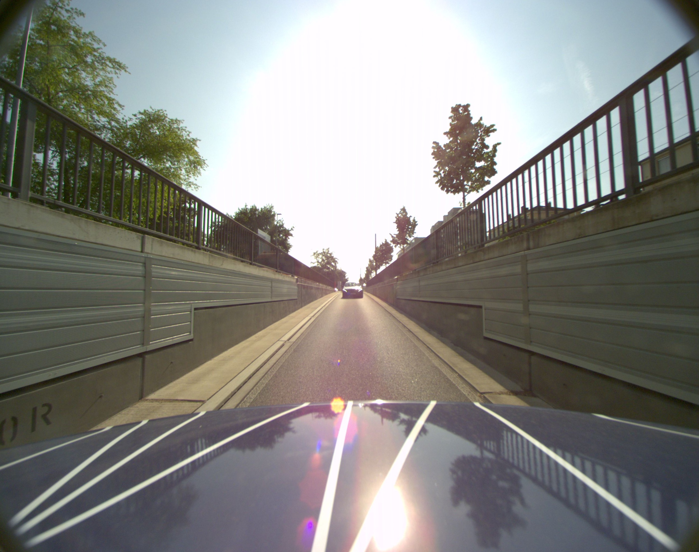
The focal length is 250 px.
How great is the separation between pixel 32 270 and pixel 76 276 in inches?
12.8

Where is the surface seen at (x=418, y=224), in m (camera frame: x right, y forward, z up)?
(4.92, 17.87, 3.98)

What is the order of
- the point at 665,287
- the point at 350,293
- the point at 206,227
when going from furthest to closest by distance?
1. the point at 350,293
2. the point at 206,227
3. the point at 665,287

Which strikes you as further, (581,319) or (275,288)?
(275,288)

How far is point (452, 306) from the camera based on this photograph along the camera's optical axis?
209 inches

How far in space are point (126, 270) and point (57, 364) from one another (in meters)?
1.13

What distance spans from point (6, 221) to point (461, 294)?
227 inches

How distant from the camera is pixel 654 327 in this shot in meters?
1.75

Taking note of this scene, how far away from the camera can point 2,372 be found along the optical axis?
73.6 inches

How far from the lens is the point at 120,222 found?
3.08 m

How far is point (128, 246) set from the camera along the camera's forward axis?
9.92 ft

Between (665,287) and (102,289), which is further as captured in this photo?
(102,289)

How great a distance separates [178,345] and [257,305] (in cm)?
322

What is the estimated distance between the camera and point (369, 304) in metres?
15.9

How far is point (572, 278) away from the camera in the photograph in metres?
2.42

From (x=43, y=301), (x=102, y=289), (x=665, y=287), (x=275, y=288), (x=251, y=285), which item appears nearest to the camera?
(x=665, y=287)

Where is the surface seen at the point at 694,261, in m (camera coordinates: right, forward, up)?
(2.18, 1.56, 0.11)

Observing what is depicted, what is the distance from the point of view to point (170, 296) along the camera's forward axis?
3.61 metres

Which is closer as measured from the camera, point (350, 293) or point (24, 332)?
point (24, 332)

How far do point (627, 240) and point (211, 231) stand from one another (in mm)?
6037

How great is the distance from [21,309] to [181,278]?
6.25 ft

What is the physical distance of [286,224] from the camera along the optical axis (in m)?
44.7

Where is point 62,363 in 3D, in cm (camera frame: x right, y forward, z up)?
(-267, 227, -78)
